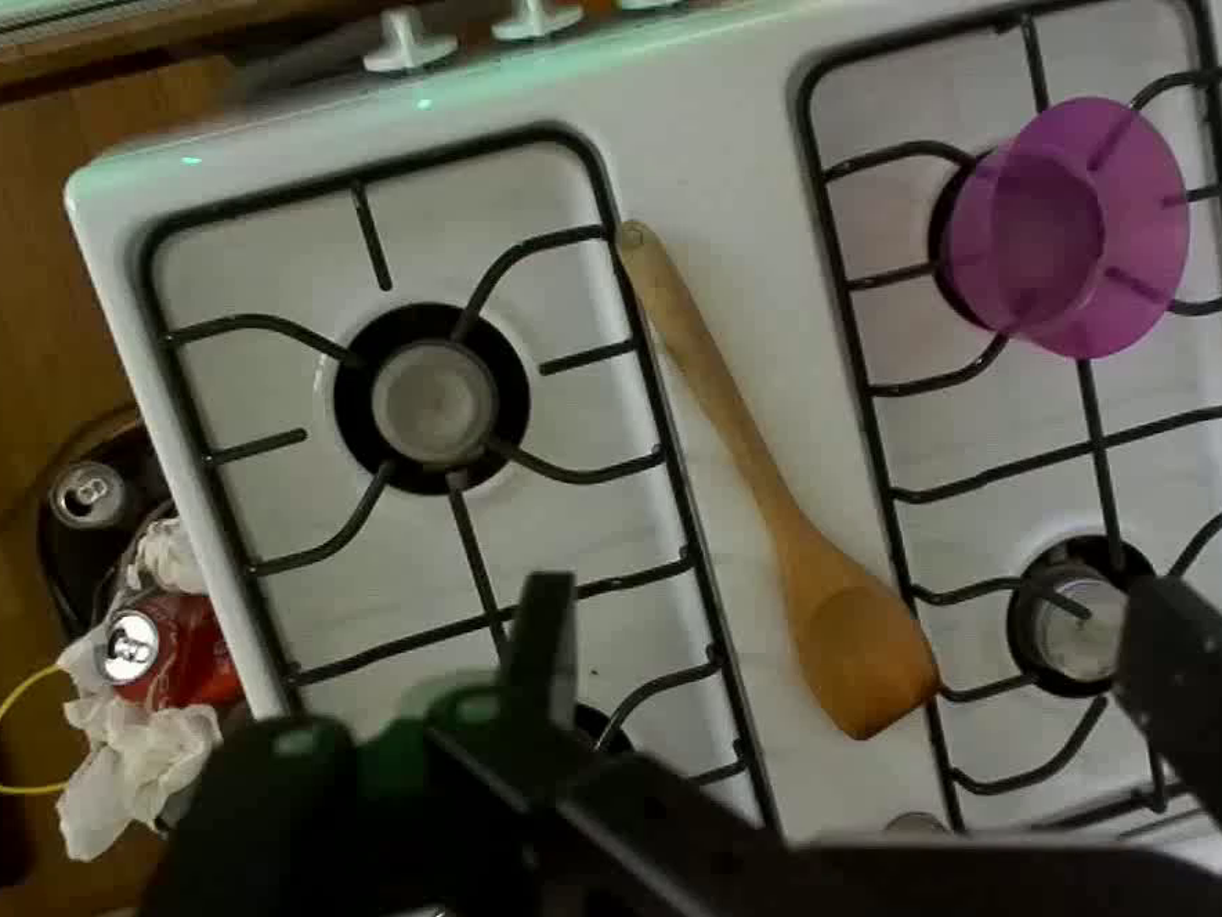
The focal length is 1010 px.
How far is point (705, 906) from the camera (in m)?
0.079
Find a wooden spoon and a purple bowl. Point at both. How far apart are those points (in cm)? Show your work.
Wooden spoon: at (856, 631), depth ≈ 55.1 cm
Purple bowl: at (1070, 219), depth ≈ 53.2 cm
Gap across the image ≈ 24.4 cm
Depth gap = 55.1 - 53.2 = 1.9 cm
Distance = √(gap across the image² + depth gap²) = √(24.4² + 1.9²) = 24.5 cm
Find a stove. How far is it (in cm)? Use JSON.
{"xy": [431, 437], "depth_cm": 52.6}
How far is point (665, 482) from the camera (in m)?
0.547
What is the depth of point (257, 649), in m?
0.522
